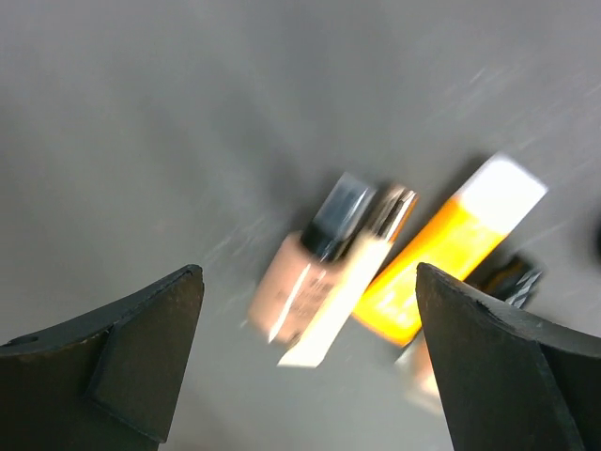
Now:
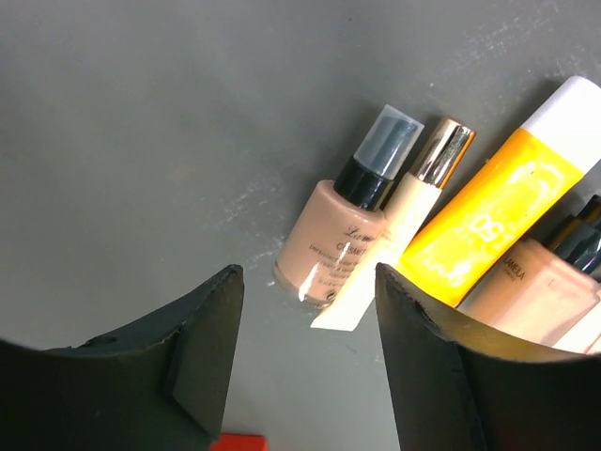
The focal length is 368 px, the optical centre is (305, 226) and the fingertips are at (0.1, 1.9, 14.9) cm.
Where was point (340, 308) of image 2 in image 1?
[305, 346]
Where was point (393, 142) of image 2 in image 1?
[349, 204]
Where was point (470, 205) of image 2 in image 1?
[417, 257]
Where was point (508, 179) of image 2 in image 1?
[446, 237]
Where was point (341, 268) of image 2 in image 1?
[305, 311]
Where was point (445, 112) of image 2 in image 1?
[395, 178]
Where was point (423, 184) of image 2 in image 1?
[376, 239]
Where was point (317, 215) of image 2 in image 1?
[285, 265]
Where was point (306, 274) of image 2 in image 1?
[275, 317]
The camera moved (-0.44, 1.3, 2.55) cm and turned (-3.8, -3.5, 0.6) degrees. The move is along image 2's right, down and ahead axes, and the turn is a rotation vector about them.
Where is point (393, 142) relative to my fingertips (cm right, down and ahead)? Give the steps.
Same point in image 1: (349, 204)
Lens distortion: small
With the camera's turn undone = (349, 204) rotated by (3.8, 3.5, -0.6) degrees = (372, 178)
Shift in y = 178 - 142 = 36 px
Pixels from centre = 178 - 226 = -48 px
Depth = (focal length * move down - pixels from centre * move ahead) / shift = (368 * 1.3 - (-48) * 2.55) / 36 = (478.4 - (-122.4)) / 36 = 600.8 / 36 = 16.7 cm
Right of the camera = (x - centre x) * depth / focal length = (393 - 305) * 16.7 / 368 = 4.0 cm
Down from the camera = (y - centre y) * depth / focal length = (142 - 226) * 16.7 / 368 = -3.8 cm
Offset = (right, down, depth) - fingertips = (4.0, -3.8, 16.7) - (0.1, 1.9, 14.9) = (3.9, -5.7, 1.8) cm
Would closing now pinch that exact spot? no
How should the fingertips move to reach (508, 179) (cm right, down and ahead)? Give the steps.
Same point in image 1: (446, 237)
Lens distortion: small
With the camera's turn undone = (446, 237) rotated by (3.8, 3.5, -0.6) degrees = (472, 211)
Shift in x = 472 - 508 = -36 px
Pixels from centre = 472 - 305 = 167 px
Depth = (focal length * move right - pixels from centre * move ahead) / shift = (368 * (-0.44) - 167 * 2.55) / (-36) = (-161.92 - 425.85) / (-36) = -587.77 / (-36) = 16.3 cm
Right of the camera = (x - centre x) * depth / focal length = (508 - 305) * 16.3 / 368 = 9.0 cm
Down from the camera = (y - centre y) * depth / focal length = (179 - 226) * 16.3 / 368 = -2.1 cm
Offset = (right, down, depth) - fingertips = (9.0, -2.1, 16.3) - (0.1, 1.9, 14.9) = (8.9, -4.0, 1.4) cm
Would closing now pinch that exact spot? no
